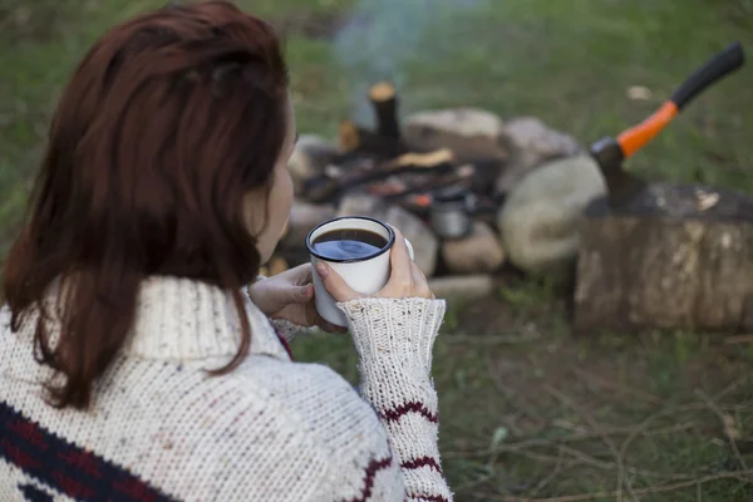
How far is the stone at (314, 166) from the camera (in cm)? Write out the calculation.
Edge pixels: (332, 144), (295, 192)
Actual size: about 32.0 cm
Size in the image = sqrt((332 - 295)^2 + (192 - 144)^2) = 61 px
Focal length: about 840 px
Depth = focal length * actual size / size in the image = 840 * 32.0 / 61 = 440.7 cm
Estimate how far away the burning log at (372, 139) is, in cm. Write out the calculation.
Edge pixels: (338, 128), (406, 151)
Actual size: about 37.3 cm
Size in the image = sqrt((406 - 338)^2 + (151 - 128)^2) = 72 px
Depth = focal length * actual size / size in the image = 840 * 37.3 / 72 = 435.2 cm
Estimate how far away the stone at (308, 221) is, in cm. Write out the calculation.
Edge pixels: (280, 245), (334, 207)
Actual size: about 30.5 cm
Size in the image = sqrt((334 - 280)^2 + (245 - 207)^2) = 66 px
Depth = focal length * actual size / size in the image = 840 * 30.5 / 66 = 388.2 cm
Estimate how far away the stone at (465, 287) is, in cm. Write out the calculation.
Edge pixels: (430, 289), (494, 285)
Actual size: about 29.2 cm
Size in the image = sqrt((494 - 430)^2 + (289 - 285)^2) = 64 px
Depth = focal length * actual size / size in the image = 840 * 29.2 / 64 = 383.2 cm
